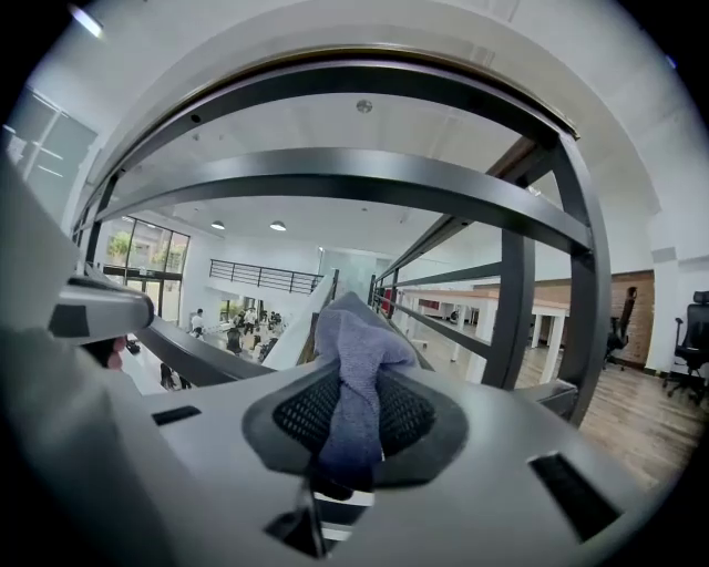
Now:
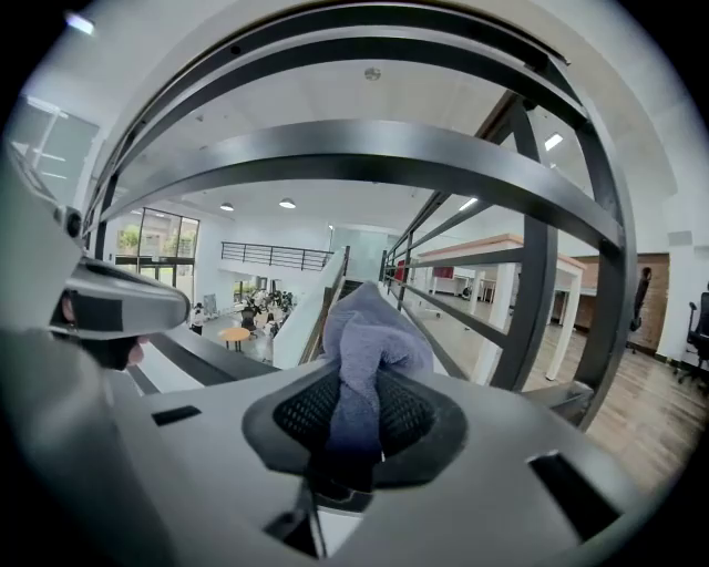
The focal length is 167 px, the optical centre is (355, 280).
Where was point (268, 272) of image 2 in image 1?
[256, 293]
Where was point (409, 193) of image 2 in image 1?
[398, 219]
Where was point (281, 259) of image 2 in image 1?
[270, 281]
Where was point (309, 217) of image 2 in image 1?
[300, 240]
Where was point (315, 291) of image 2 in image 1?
[303, 314]
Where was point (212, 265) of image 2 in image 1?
[199, 282]
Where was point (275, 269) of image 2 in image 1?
[263, 290]
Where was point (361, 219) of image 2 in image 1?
[351, 244]
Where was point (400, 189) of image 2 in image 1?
[389, 216]
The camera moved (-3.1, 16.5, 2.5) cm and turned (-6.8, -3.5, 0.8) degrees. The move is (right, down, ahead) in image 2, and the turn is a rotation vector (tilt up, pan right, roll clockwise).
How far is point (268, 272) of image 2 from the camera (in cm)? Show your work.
In image 1: (256, 293)
Lens distortion: too large to triangulate
Depth ≈ 688.4 cm
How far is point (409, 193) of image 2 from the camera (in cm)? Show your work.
In image 1: (398, 219)
Lens distortion: too large to triangulate
Depth ≈ 570.5 cm
